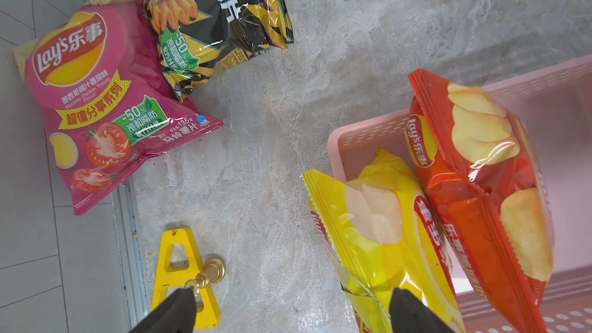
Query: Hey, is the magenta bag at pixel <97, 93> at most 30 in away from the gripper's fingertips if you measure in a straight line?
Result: yes
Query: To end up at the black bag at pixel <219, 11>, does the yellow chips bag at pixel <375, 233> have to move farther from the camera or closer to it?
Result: farther
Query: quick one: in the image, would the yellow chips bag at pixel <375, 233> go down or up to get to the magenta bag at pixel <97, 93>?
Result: up
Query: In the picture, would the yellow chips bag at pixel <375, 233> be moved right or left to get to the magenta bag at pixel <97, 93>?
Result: left
